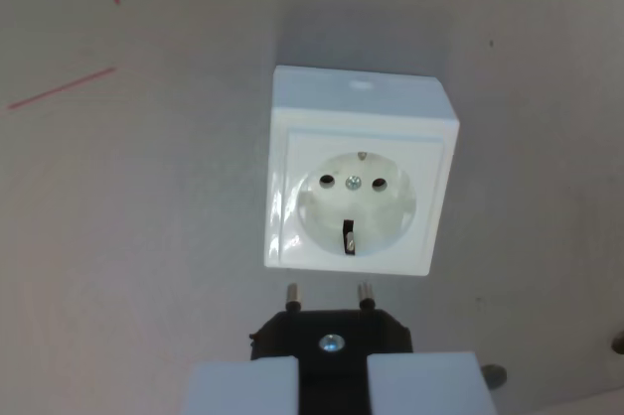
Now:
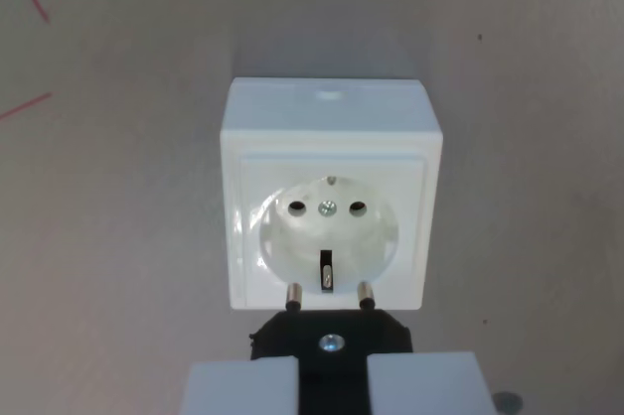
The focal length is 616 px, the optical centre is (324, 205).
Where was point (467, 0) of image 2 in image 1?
[483, 10]
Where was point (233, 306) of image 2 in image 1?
[266, 265]
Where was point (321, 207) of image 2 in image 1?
[348, 181]
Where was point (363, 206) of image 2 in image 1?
[384, 182]
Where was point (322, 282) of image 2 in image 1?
[345, 246]
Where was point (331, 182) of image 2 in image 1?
[362, 157]
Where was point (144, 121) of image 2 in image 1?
[193, 100]
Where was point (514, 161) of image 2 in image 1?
[514, 154]
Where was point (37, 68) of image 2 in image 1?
[103, 46]
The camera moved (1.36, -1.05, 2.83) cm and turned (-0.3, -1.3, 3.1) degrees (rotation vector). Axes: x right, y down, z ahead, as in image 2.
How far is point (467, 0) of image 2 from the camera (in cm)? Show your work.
In image 1: (483, 10)
Lens distortion: small
Without the rotation = (483, 10) rotated by (0.3, 1.3, -3.1) degrees = (487, -3)
Parallax in x = 487 - 467 = 20 px
Pixels from centre = 487 - 324 = 163 px
Depth = (focal length · move right - pixels from centre · move ahead) / parallax = (616 · 1.36 - 163 · 2.83) / 20 = (837.76 - 461.29) / 20 = 376.47 / 20 = 18.8 cm
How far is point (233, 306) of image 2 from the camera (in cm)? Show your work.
In image 1: (266, 265)
Lens distortion: small
Without the rotation = (266, 265) rotated by (0.3, 1.3, -3.1) degrees = (283, 264)
Parallax in x = 283 - 233 = 50 px
Pixels from centre = 283 - 324 = -41 px
Depth = (focal length · move right - pixels from centre · move ahead) / parallax = (616 · 1.36 - (-41) · 2.83) / 50 = (837.76 - (-116.03)) / 50 = 953.79 / 50 = 19.1 cm
